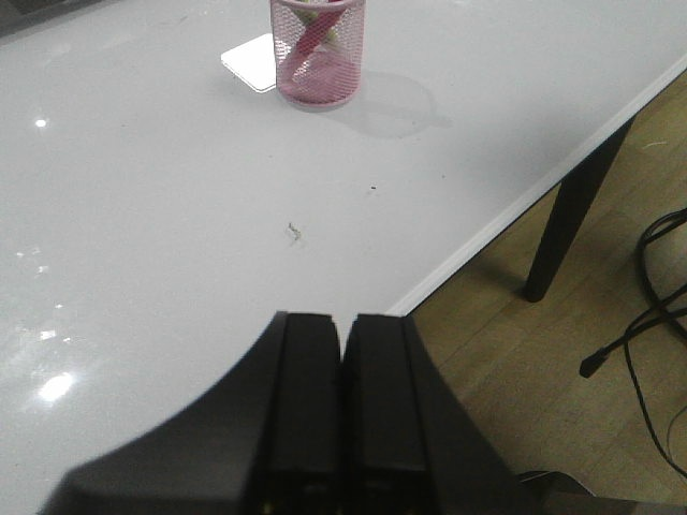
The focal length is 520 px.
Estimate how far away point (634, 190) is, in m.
1.393
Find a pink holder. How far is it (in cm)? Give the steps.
Pixel: (316, 32)
Edge pixels: (275, 53), (361, 53)
Apparent span = 361 - 275 = 86 px
Physical span ≈ 7.4 cm
Distance = focal length × physical span / apparent span = 520 × 7.4 / 86 = 44.7 cm
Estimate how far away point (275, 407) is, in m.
0.083
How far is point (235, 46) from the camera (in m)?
0.529
